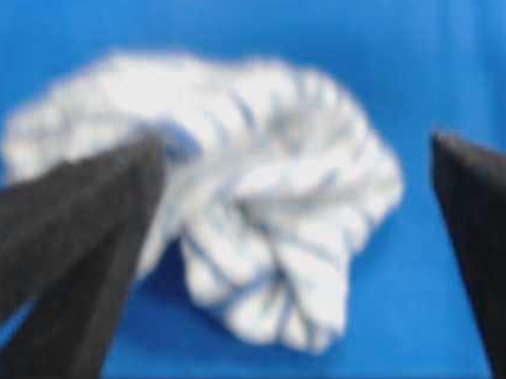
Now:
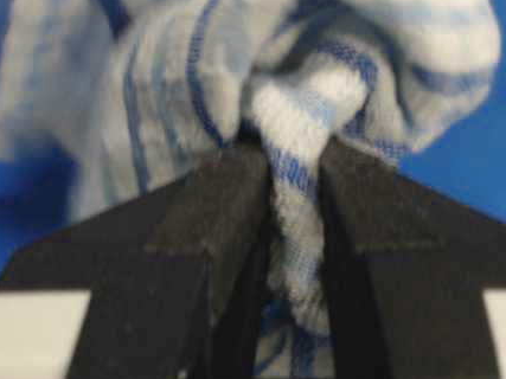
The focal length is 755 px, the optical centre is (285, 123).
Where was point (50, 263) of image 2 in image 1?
on the gripper
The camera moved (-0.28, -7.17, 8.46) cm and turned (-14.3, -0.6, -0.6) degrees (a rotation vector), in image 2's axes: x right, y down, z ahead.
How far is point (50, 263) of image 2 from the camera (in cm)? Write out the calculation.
Match in image 1: it moves with the camera, so can't triangulate
Depth ≈ 10.1 cm
